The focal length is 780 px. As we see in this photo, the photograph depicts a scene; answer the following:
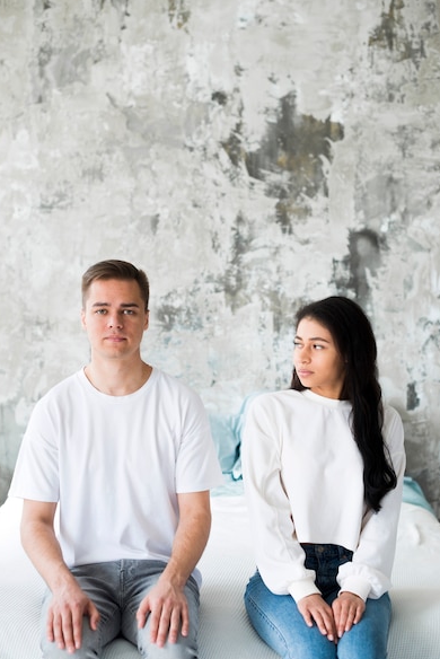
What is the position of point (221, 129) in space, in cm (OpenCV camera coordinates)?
(1, -90, 348)

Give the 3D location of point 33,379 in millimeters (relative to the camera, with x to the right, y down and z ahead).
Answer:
(-843, 227, 3510)

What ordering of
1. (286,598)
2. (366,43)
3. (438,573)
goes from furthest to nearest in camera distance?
(366,43)
(438,573)
(286,598)

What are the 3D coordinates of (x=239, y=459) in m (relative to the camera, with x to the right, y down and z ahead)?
(0.08, 0.55, 3.26)

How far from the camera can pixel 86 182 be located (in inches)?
137

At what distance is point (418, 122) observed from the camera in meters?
3.48

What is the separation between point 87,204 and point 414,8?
170 centimetres

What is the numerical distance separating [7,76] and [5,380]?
136 cm

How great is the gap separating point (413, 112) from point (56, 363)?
1.96 meters

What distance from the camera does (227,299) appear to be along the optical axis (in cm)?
350

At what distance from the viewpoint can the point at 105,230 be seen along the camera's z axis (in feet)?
11.4

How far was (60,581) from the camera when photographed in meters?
1.61

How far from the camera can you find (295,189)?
3.49 m

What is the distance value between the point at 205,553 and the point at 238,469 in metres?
0.96

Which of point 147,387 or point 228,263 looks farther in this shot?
point 228,263

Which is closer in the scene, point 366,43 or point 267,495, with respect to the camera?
point 267,495

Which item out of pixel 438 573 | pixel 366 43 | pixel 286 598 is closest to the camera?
pixel 286 598

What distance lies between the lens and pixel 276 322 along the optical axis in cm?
351

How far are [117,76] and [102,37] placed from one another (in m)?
0.18

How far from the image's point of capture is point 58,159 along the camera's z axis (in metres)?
3.48

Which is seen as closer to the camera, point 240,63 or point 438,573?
point 438,573

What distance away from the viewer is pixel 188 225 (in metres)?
3.49

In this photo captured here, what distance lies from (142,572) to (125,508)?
0.48ft
